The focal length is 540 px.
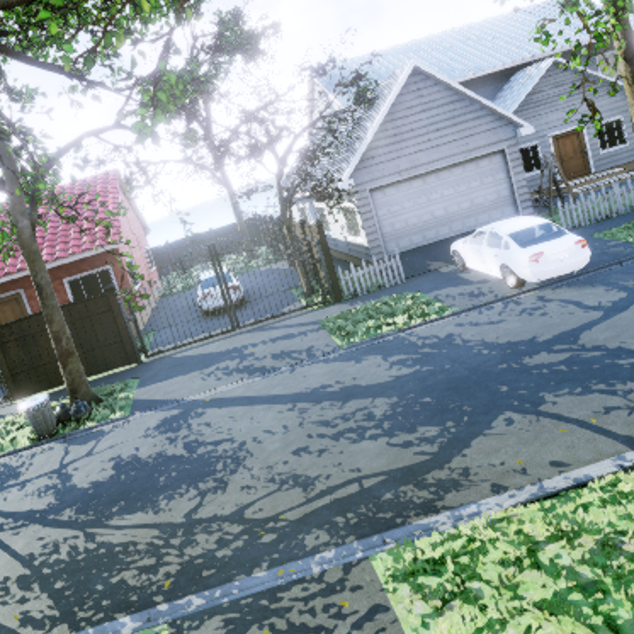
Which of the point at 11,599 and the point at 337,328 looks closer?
the point at 11,599

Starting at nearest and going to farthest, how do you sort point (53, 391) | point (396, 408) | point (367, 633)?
point (367, 633)
point (396, 408)
point (53, 391)

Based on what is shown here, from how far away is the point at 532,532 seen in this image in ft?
20.3

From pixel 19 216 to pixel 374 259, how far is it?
1046 cm

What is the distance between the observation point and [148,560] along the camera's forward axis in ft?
23.7

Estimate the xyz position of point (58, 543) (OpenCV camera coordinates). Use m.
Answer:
(-3.95, 3.39, 8.09)

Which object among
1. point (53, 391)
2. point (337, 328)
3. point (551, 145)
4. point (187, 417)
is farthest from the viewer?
point (551, 145)

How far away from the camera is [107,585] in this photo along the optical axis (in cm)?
690

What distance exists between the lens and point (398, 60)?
2898 centimetres

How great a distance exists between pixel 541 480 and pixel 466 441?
1.29 meters

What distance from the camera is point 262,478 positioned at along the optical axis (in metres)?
8.51

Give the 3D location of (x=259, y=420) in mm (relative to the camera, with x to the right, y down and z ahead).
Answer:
(-1183, 1948, 10598)

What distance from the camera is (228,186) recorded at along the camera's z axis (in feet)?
106

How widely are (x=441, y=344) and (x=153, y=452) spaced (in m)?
6.32

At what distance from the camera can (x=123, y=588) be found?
6.78 meters

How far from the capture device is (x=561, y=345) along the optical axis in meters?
10.5

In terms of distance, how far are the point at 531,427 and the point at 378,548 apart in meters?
2.98

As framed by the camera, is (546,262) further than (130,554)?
Yes

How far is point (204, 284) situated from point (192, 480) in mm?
13280

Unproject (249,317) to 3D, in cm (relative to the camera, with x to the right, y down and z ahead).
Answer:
(-244, -6, 1858)

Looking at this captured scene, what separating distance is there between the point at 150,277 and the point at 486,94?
19.2 meters

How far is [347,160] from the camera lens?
1914 cm

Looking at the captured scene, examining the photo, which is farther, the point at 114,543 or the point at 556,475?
the point at 114,543
